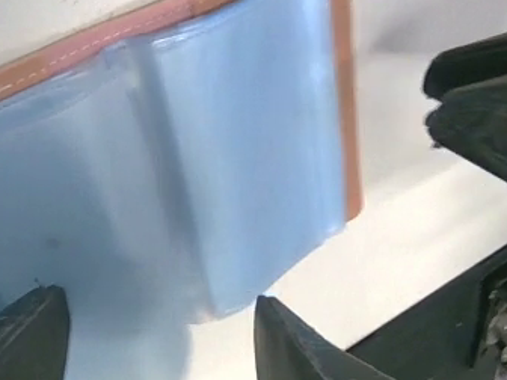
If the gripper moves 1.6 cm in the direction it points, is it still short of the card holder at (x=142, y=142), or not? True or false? true
